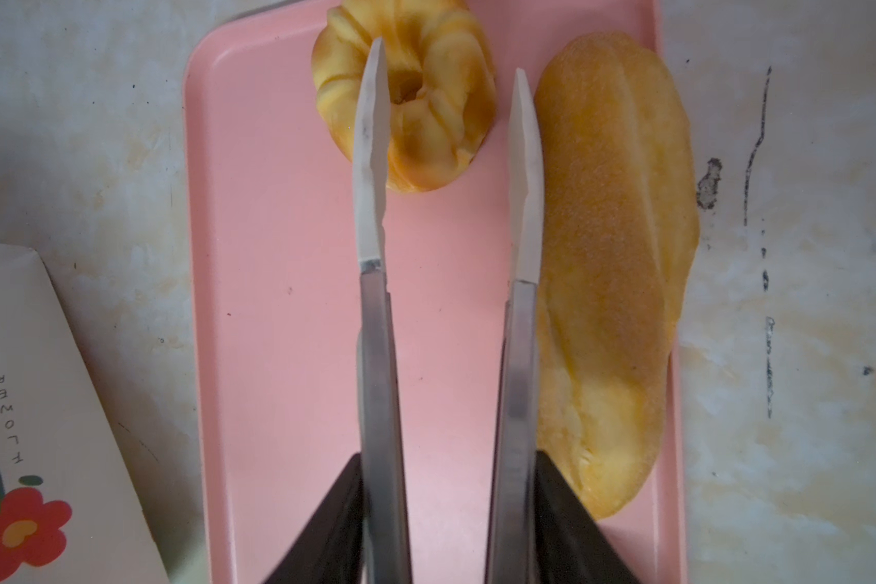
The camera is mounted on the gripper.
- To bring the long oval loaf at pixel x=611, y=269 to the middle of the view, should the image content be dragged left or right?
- left
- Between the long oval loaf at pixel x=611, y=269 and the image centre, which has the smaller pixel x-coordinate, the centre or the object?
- the centre
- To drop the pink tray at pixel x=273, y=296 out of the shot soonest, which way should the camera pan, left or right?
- right
